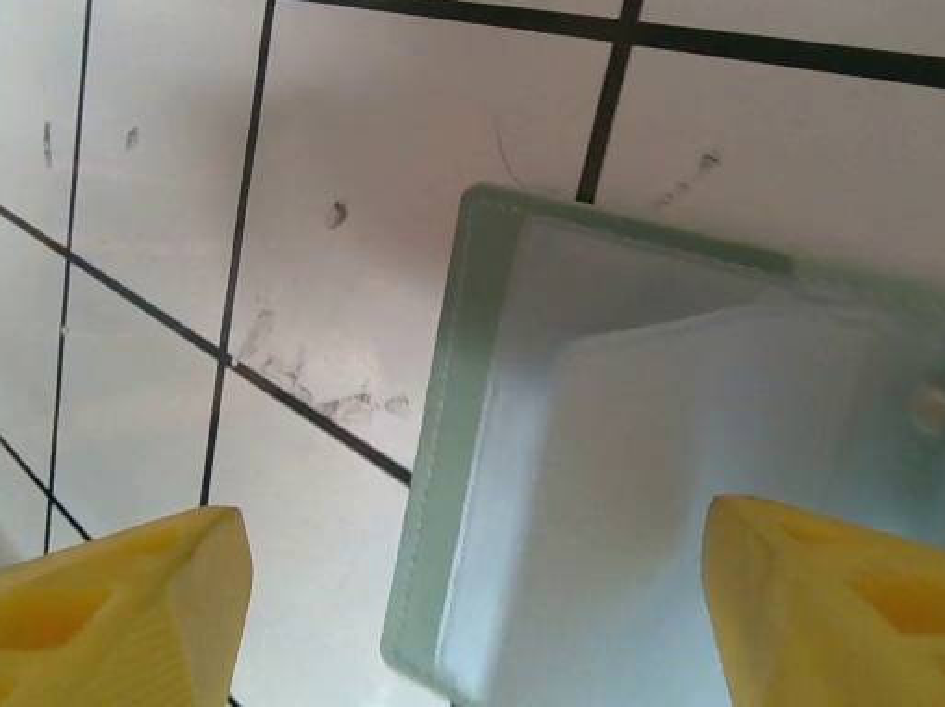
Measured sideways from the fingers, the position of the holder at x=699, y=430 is 38 mm to the right.
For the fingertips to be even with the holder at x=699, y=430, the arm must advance 28 mm.
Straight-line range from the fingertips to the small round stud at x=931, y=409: 65 mm.
